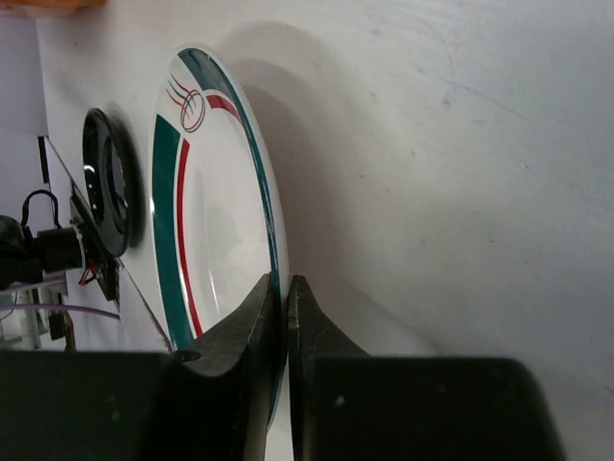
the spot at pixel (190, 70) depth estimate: 19 cm
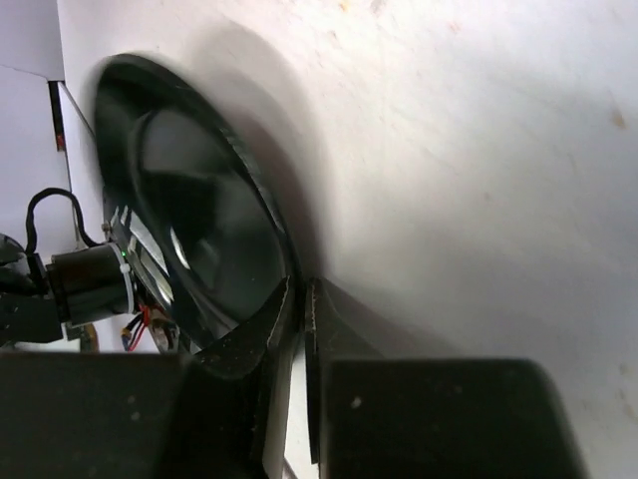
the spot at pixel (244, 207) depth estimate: 16 cm
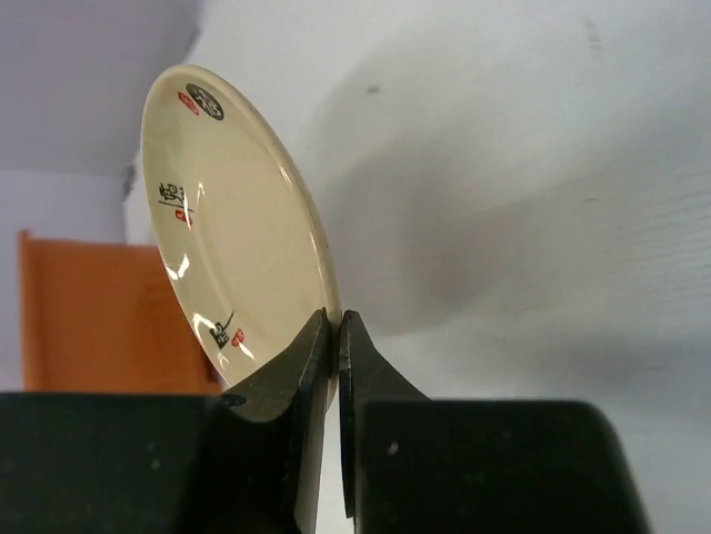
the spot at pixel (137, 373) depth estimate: 42 cm
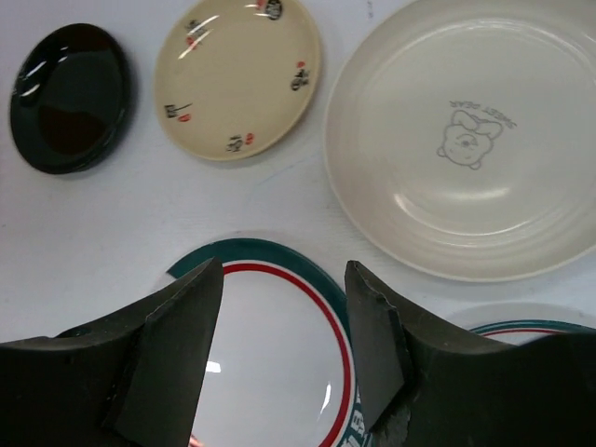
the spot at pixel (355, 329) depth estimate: 13 cm
